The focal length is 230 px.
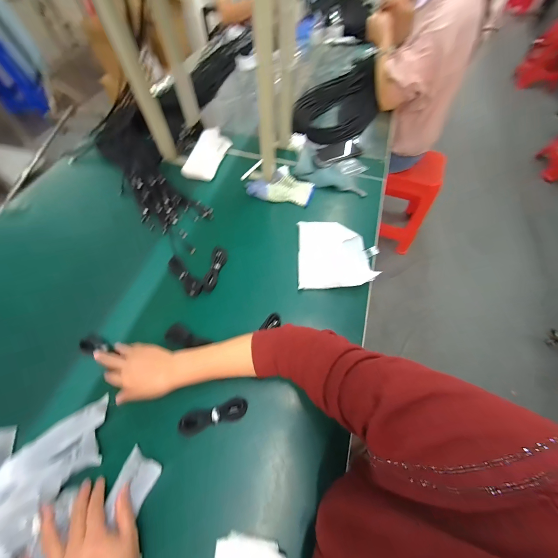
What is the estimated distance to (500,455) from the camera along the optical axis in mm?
157

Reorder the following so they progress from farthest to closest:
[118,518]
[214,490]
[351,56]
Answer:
[351,56], [214,490], [118,518]

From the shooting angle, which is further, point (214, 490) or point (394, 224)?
point (394, 224)

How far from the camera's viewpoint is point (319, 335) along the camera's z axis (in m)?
0.348

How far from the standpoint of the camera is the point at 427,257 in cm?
142.4

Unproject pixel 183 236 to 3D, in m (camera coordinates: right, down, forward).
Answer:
(-0.247, -0.109, 0.604)

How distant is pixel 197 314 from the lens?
0.496m

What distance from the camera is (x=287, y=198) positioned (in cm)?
64.9

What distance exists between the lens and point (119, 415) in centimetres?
41.5

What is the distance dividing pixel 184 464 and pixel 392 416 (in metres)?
0.361

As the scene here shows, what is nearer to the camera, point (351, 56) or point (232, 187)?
point (232, 187)

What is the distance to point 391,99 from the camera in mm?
849

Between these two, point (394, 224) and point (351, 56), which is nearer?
point (351, 56)

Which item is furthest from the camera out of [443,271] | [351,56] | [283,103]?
[443,271]

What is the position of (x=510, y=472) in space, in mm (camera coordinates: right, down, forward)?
(149, 125, 151)

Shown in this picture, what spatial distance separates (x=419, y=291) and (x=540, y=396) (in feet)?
2.298

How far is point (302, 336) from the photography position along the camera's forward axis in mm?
357

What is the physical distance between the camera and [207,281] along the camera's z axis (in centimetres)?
52.3

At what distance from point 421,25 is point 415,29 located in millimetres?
35

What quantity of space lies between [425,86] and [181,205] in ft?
2.891

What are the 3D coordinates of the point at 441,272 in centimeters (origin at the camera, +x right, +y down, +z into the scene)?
(101.2, -4.1, 145.6)

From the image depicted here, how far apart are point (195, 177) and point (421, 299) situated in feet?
4.542

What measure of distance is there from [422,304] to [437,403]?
142.6 cm
